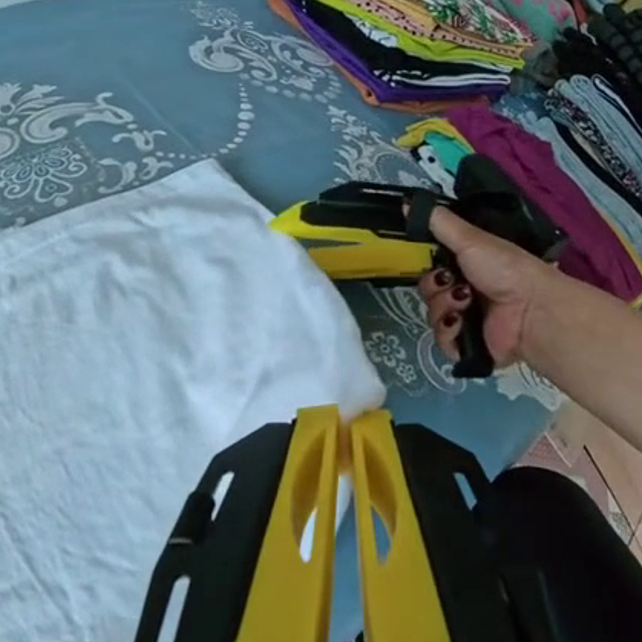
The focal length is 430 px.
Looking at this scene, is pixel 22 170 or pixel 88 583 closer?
pixel 88 583

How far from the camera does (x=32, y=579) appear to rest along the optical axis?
1.067 ft

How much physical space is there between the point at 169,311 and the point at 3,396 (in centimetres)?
22.6

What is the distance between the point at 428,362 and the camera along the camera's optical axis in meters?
0.630

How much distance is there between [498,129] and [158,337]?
778 millimetres

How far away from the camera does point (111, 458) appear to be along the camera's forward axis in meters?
0.420

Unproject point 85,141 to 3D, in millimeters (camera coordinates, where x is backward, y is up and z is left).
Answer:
(-670, 329, 403)

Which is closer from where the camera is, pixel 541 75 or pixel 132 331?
pixel 132 331

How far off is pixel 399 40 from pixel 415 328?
685 millimetres

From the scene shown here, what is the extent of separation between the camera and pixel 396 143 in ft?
3.093

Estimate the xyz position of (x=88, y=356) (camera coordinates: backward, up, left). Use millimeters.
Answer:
(-472, -30, 277)

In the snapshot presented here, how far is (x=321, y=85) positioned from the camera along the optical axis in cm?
98.8

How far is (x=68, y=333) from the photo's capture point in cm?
48.0

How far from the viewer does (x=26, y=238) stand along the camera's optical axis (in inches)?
20.83

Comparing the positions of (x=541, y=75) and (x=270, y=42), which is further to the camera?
(x=541, y=75)

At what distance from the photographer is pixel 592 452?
5.780 feet

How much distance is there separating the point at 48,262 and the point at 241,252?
266mm

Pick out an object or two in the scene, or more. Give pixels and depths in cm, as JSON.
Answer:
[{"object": "bed", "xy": [63, 92], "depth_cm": 72.3}]
